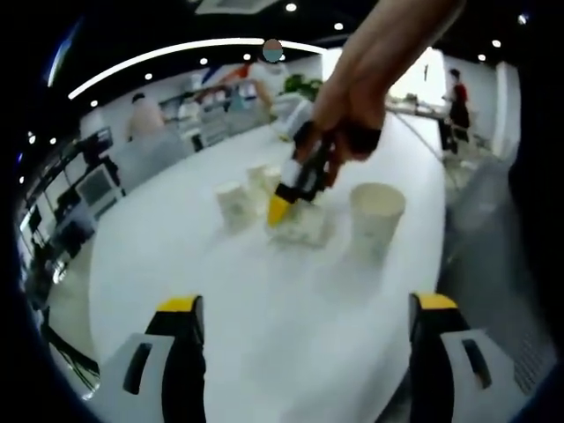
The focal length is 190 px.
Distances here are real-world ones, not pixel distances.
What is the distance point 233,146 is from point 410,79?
5064mm

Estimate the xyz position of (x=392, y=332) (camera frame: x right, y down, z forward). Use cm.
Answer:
(10.1, 12.8, 16.1)

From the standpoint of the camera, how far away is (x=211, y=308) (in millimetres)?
210

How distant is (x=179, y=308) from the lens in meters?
0.078

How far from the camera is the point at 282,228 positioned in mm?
274

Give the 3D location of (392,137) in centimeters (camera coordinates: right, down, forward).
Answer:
(42.5, -37.2, 74.8)

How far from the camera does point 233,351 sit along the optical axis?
16.3cm

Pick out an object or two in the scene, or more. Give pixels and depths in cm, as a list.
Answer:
- table (264,300): 21.9 cm

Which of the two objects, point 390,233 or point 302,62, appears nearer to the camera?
point 390,233

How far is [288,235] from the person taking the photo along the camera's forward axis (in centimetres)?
27.8

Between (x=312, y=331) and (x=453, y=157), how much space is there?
3.153 m

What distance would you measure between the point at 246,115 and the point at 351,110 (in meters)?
3.089

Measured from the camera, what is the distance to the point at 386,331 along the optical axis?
0.164 m

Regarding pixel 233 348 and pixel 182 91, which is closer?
pixel 233 348

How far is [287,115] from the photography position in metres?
0.240

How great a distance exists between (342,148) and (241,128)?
2.953 metres

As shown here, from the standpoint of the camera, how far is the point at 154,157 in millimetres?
793

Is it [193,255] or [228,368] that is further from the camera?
[193,255]
